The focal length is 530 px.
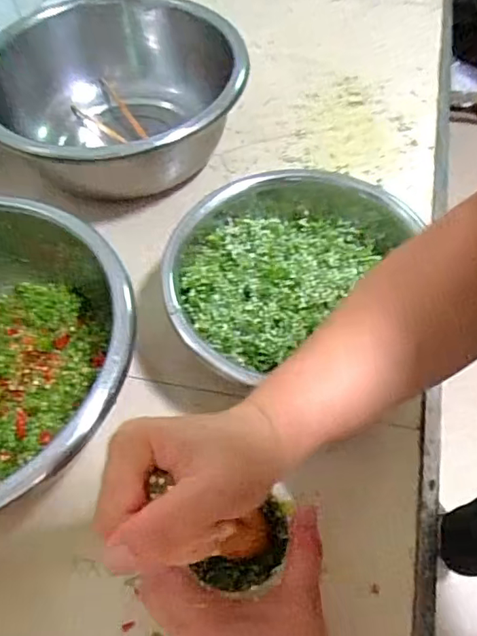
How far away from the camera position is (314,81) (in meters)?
0.829

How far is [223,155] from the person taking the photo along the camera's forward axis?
2.433 ft

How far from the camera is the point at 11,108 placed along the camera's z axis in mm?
672

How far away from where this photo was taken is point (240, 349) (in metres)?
0.520

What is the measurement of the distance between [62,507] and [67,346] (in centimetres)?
15.6

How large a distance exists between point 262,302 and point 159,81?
0.429 m

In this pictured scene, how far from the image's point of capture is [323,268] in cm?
55.0

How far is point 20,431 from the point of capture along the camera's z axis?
480 millimetres

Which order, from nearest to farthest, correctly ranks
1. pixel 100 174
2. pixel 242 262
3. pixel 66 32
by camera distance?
pixel 242 262
pixel 100 174
pixel 66 32

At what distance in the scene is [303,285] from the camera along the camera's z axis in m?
0.543

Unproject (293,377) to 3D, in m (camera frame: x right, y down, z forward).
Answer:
(0.032, 0.035, 0.307)

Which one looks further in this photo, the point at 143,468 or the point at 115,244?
the point at 115,244

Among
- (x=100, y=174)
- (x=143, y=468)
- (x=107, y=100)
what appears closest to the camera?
(x=143, y=468)

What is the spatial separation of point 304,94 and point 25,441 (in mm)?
626

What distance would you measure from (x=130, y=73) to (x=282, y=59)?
0.831 ft

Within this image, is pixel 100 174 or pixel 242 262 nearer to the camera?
pixel 242 262

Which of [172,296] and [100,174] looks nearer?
[172,296]

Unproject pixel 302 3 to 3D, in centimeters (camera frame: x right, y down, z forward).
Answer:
(11.0, -54.0, 93.8)

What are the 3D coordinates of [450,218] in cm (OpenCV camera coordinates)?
(13.8, -6.4, 34.6)

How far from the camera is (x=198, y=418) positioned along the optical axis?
293mm

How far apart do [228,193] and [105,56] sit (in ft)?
1.117

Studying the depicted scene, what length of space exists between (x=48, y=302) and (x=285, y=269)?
256 mm

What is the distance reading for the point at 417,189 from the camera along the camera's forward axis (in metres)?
0.709
